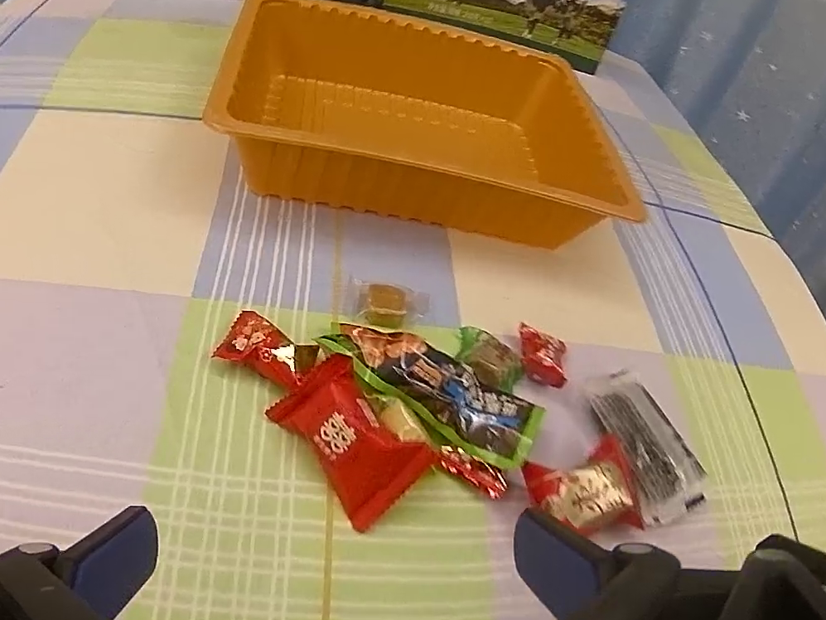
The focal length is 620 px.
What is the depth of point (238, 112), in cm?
35.2
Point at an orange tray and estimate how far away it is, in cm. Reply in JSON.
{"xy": [350, 107], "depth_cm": 46.2}
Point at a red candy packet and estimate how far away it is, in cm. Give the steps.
Position in the image: (369, 467)
Edges: (300, 385), (400, 496)
Apparent size = √((400 - 300)² + (496 - 385)²) = 149 px
Real size ≈ 6.5 cm
Depth = focal length × real size / apparent size = 620 × 6.5 / 149 = 27.0 cm
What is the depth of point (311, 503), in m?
0.263
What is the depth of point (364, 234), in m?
0.376
